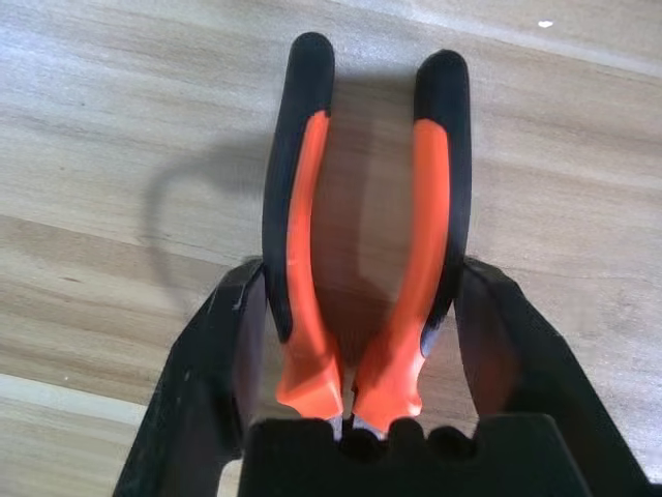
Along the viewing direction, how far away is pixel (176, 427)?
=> About 6.5 centimeters.
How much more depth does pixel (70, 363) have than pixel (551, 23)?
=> About 3.5 centimeters.
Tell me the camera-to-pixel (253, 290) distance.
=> About 10.1 centimeters.
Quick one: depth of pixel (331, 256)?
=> About 11.8 centimeters.
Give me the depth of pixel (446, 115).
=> About 9.8 centimeters.
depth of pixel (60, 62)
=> About 11.2 centimeters.
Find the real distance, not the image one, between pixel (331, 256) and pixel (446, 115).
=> About 4.8 centimeters.
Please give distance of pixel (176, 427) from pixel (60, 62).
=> About 10.5 centimeters.
